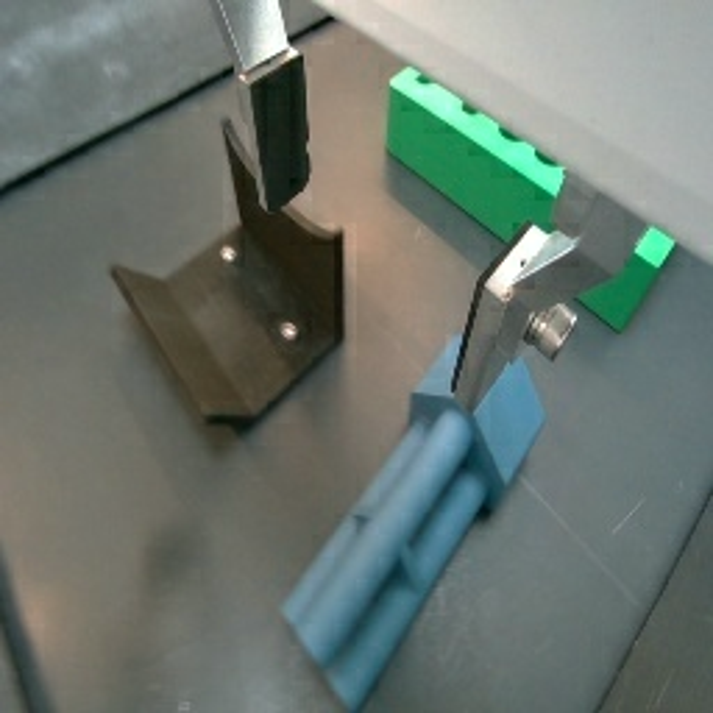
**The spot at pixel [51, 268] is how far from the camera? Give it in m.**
Roughly 0.337 metres from the viewpoint.

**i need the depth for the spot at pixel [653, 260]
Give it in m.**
It's about 0.269 metres away.

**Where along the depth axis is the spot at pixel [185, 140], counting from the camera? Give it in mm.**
It's roughly 412 millimetres from the lens.

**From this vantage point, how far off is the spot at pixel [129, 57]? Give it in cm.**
Depth: 41.7 centimetres.

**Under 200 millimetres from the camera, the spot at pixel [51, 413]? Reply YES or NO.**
NO

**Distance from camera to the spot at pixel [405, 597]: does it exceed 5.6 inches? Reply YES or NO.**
YES

